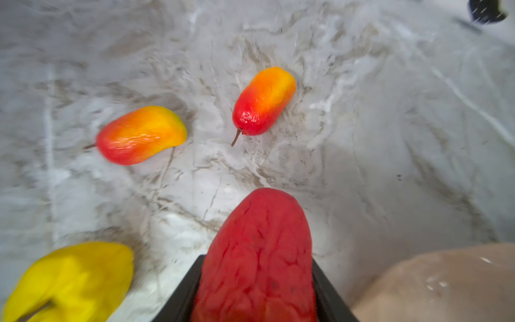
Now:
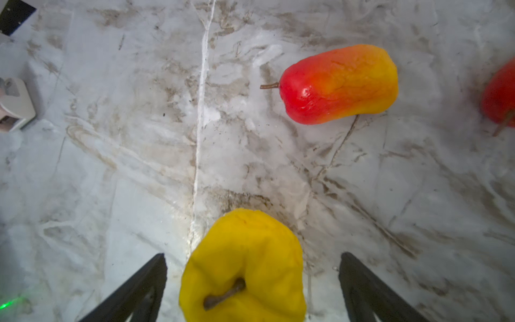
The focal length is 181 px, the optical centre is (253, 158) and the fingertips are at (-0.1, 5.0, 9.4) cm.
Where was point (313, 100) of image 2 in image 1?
[116, 151]
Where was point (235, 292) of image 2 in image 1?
[39, 312]
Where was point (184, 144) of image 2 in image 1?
[39, 205]
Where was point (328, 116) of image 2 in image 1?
[139, 157]
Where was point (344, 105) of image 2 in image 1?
[142, 149]
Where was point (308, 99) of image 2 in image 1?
[115, 151]
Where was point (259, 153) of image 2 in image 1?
[106, 194]
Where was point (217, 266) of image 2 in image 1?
[24, 297]
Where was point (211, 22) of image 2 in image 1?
[52, 98]
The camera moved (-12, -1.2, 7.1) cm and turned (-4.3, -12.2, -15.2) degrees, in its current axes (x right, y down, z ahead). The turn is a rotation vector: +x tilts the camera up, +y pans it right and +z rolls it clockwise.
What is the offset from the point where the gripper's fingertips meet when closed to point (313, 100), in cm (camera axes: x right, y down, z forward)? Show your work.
In image 1: (116, 151)
Lens distortion: small
With the camera's turn undone = (116, 151) rotated by (4.3, 12.2, 15.2) degrees = (175, 112)
Disparity in x = 175 − 313 = -138 px
Pixels from centre = 175 − 253 = -78 px
Depth = (focal length × move right − pixels from centre × move ahead) ÷ disparity = (181 × (-12) − (-78) × 7.1) ÷ (-138) = (-2172 − (-553.8)) ÷ (-138) = -1618.2 ÷ (-138) = 11.7 cm
Right of the camera ≈ 3.9 cm
Down from the camera ≈ -3.5 cm
Offset = (right, down, depth) − fingertips = (3.9, -3.5, 11.7) − (-0.1, 5.0, 9.4) = (4.0, -8.5, 2.3) cm
Would the fingertips close on that exact spot? no
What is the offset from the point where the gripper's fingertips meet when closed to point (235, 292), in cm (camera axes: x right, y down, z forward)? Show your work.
In image 1: (39, 312)
Lens distortion: small
With the camera's turn undone = (39, 312) rotated by (4.3, 12.2, 15.2) degrees = (98, 222)
Disparity in x = 98 − 235 = -137 px
Pixels from centre = 98 − 253 = -155 px
Depth = (focal length × move right − pixels from centre × move ahead) ÷ disparity = (181 × (-12) − (-155) × 7.1) ÷ (-137) = (-2172 − (-1100.5)) ÷ (-137) = -1071.5 ÷ (-137) = 7.8 cm
Right of the camera ≈ -0.8 cm
Down from the camera ≈ 5.4 cm
Offset = (right, down, depth) − fingertips = (-0.8, 5.4, 7.8) − (-0.1, 5.0, 9.4) = (-0.7, 0.4, -1.6) cm
Would the fingertips close on that exact spot? yes
